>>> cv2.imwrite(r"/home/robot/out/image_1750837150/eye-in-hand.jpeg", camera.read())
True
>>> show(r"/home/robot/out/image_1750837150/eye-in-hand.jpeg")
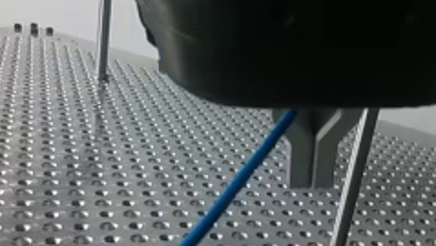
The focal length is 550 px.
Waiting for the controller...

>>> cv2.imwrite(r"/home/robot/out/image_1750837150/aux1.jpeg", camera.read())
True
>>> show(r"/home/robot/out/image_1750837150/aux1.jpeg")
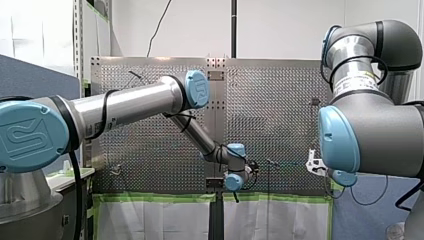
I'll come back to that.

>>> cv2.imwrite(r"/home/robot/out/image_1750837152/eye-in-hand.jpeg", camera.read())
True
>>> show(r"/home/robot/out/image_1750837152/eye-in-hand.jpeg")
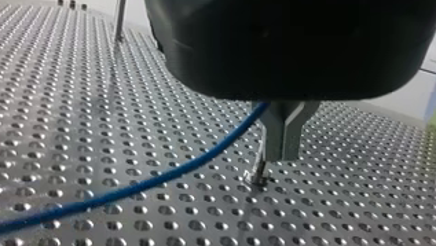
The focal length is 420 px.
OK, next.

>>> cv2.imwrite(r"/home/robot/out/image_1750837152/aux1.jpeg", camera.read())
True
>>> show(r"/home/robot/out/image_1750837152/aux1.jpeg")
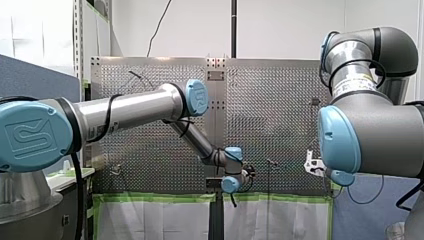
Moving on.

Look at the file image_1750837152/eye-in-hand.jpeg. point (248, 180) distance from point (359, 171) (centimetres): 11.9
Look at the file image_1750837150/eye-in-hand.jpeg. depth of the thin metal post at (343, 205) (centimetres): 25.4
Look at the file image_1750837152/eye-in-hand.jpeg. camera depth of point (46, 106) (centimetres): 33.5
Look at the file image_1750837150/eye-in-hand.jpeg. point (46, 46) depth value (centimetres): 73.6
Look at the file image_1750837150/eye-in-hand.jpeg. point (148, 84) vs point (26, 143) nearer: point (26, 143)
